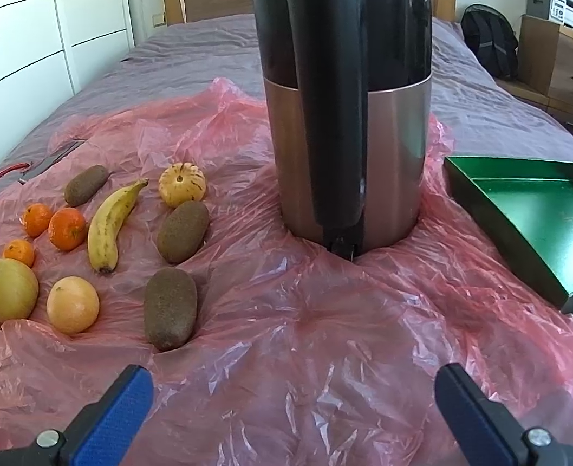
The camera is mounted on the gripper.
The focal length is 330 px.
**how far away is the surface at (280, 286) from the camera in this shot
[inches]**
9.4

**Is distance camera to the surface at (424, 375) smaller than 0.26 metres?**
Yes

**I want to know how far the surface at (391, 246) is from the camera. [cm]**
27.9

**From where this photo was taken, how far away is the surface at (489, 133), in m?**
0.459

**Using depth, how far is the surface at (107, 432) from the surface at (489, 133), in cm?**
58.9

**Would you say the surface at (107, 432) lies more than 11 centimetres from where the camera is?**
No

